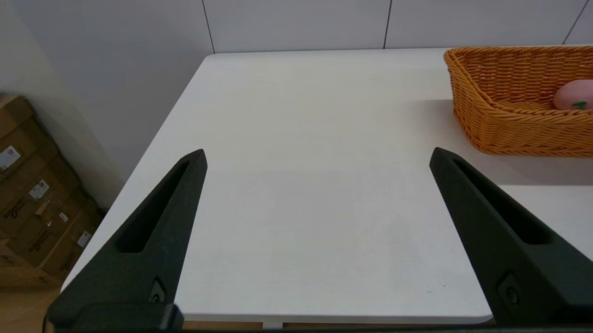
Camera distance of the point at (347, 261), in inches?

Its depth is about 12.0 in.

What's the distance between the peach at (574, 94) and the point at (98, 23), in inches?

Just about 34.7 in.

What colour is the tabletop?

White

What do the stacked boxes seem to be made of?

They seem to be made of cardboard.

I need to know which of the basket at (509, 130) and the peach at (574, 94) is farther from the camera.

The farther one is the peach.

Estimate the distance from the camera to the point at (98, 23). (Unit: inches)

It's roughly 24.8 in from the lens.

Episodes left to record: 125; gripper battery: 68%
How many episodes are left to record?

125 episodes

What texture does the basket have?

The basket has a woven texture.

